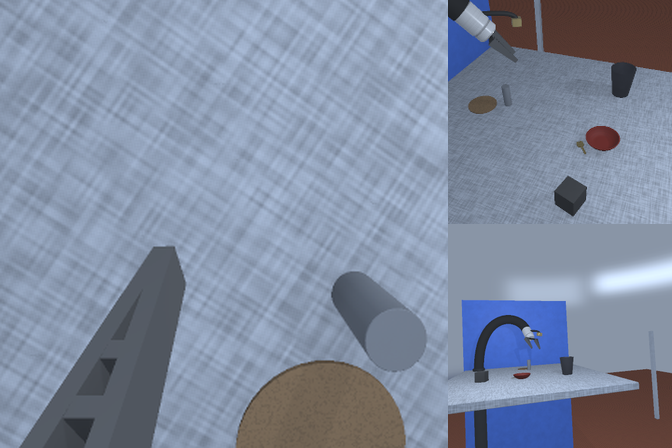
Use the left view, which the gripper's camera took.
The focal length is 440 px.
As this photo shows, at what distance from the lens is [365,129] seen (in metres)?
0.234

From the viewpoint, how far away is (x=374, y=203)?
0.779ft

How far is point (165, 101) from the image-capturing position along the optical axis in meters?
0.239

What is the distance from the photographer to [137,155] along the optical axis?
0.243m

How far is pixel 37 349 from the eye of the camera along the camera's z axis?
0.256 m

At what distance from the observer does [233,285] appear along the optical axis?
247 millimetres

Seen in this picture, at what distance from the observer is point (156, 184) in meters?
0.244

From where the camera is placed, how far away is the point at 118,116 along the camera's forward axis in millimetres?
241
